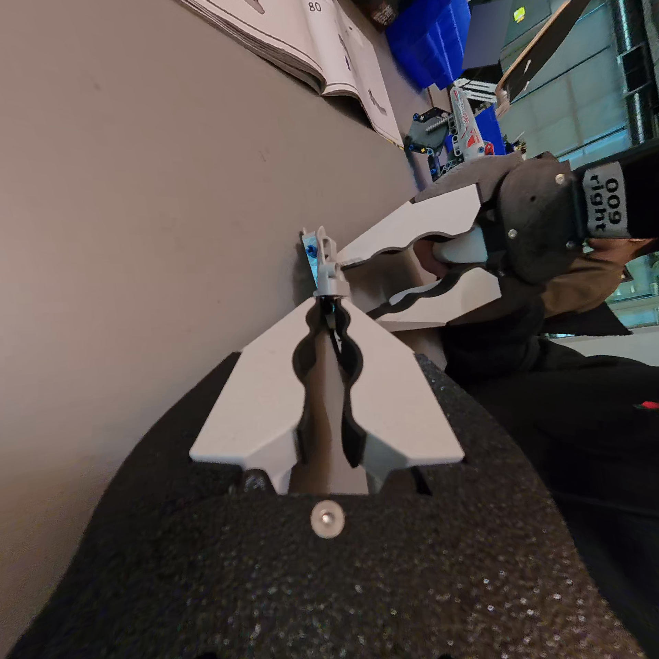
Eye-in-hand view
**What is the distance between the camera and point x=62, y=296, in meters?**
0.079 meters.

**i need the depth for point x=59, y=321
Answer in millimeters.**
78 millimeters.

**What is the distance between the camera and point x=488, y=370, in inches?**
12.8 inches.

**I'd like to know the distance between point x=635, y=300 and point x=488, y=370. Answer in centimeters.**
504.5 centimeters.

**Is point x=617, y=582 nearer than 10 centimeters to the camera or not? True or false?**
False.

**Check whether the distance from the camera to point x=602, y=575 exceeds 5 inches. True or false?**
True.

